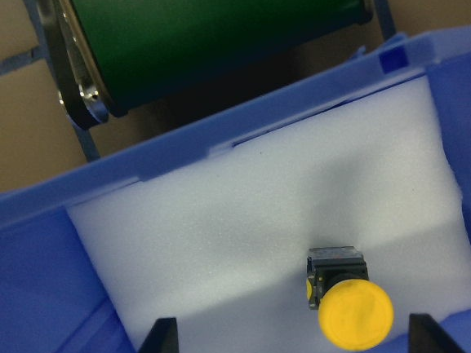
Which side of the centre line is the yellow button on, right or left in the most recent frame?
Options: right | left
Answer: right
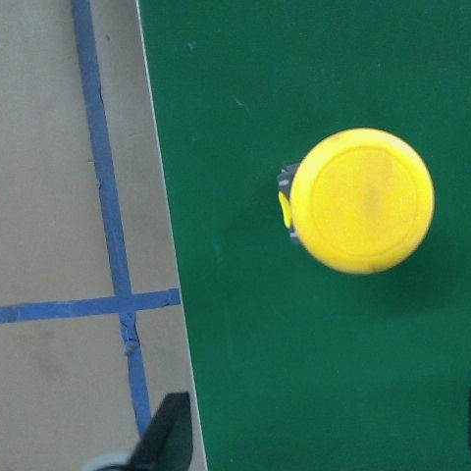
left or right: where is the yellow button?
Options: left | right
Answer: right
